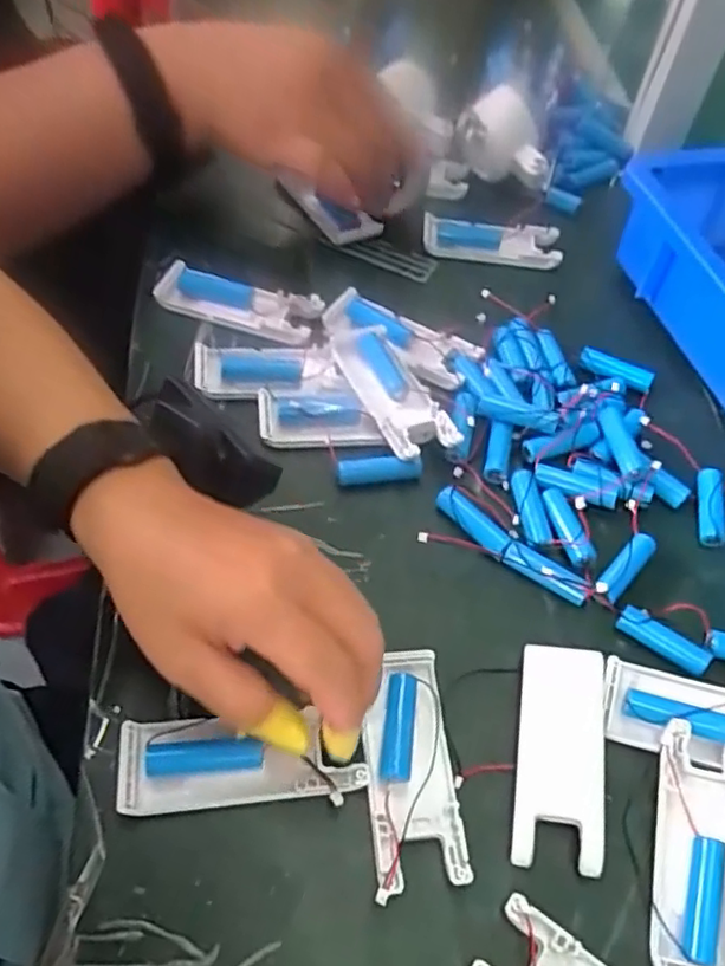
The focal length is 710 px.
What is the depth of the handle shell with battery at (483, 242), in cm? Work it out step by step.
Edges: (422, 236), (561, 251)
Physical span ≈ 10.7 cm
Apparent span = √((561 - 422)² + (251 - 236)²) = 140 px
Depth = focal length · physical span / apparent span = 710 · 10.7 / 140 = 54.3 cm
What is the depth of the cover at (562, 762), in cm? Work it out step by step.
Edges: (591, 650), (578, 872)
Physical span ≈ 10.5 cm
Apparent span = √((591 - 578)² + (872 - 650)²) = 222 px
Depth = focal length · physical span / apparent span = 710 · 10.5 / 222 = 33.6 cm
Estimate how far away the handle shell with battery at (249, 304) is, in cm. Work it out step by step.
Edges: (159, 278), (320, 319)
Physical span ≈ 11.1 cm
Apparent span = √((320 - 159)² + (319 - 278)²) = 166 px
Depth = focal length · physical span / apparent span = 710 · 11.1 / 166 = 47.5 cm
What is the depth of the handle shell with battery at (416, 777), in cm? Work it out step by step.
Edges: (410, 651), (452, 885)
Physical span ≈ 10.9 cm
Apparent span = √((452 - 410)² + (885 - 651)²) = 238 px
Depth = focal length · physical span / apparent span = 710 · 10.9 / 238 = 32.5 cm
